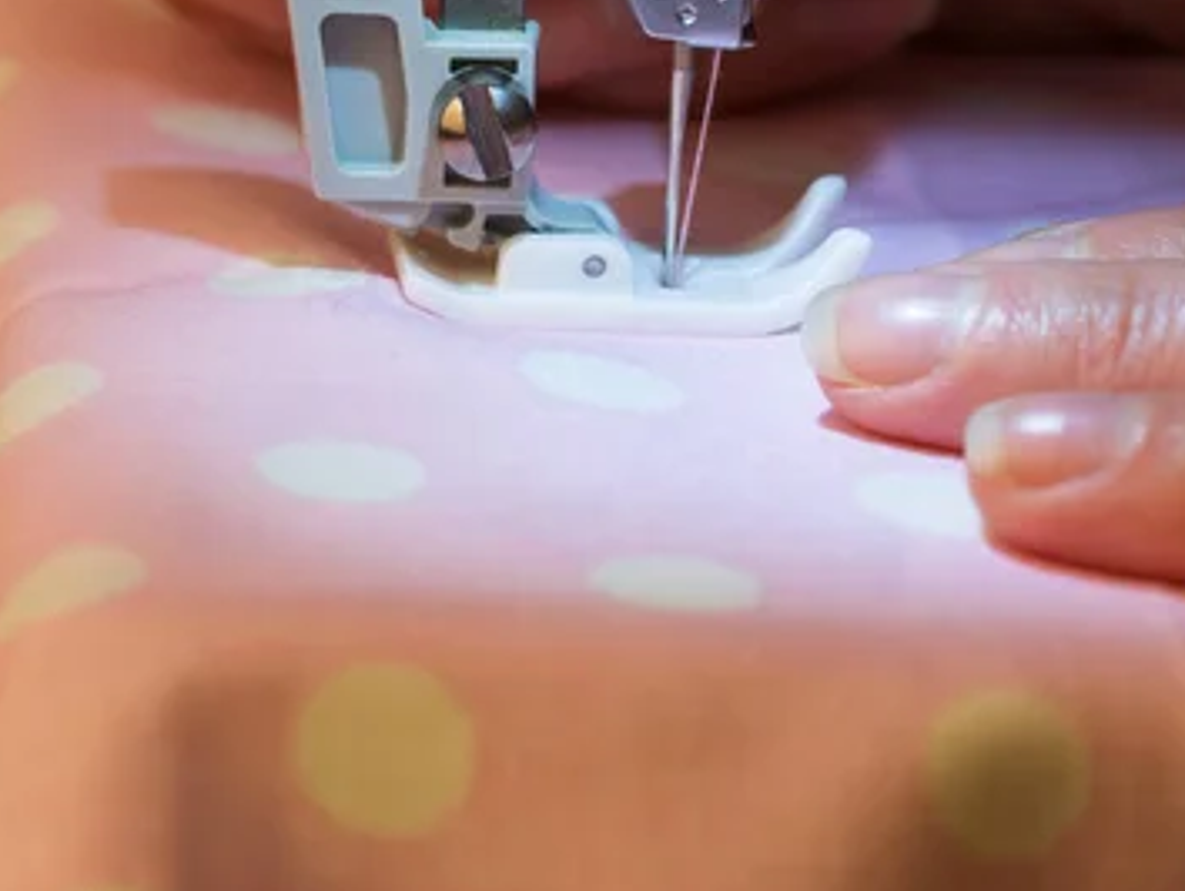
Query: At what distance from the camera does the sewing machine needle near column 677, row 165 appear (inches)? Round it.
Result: About 14 in.
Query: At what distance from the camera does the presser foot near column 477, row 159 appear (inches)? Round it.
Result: About 14 in.
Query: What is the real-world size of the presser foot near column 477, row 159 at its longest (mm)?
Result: About 53 mm.
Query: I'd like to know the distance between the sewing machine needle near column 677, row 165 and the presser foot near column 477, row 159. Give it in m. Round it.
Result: About 0.02 m.
